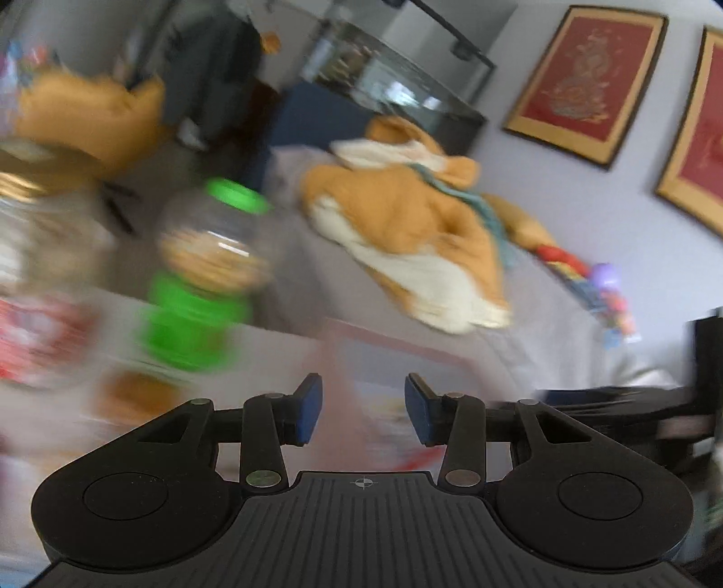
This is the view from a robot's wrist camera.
Q1. When you look at this photo, can you tell me which of the two, the pink box @ column 398, row 348 or the point at column 614, row 370, is positioned farther away from the camera that took it?
A1. point at column 614, row 370

Q2. When you look at this photo, can you tell me which of the two, the point at column 80, row 387 or the point at column 369, row 262, is positioned farther away from the camera that took it?
A2. point at column 369, row 262

Q3. When you look at this photo, can you tell me which of the two, the point at column 292, row 379 or the point at column 227, row 288, is positioned farther away from the camera that took it?
A3. point at column 292, row 379

Q4. When you look at this photo, can you tell me which of the two, the point at column 427, row 93 or the point at column 352, row 26, is positioned farther away from the camera that took it?
A4. point at column 427, row 93

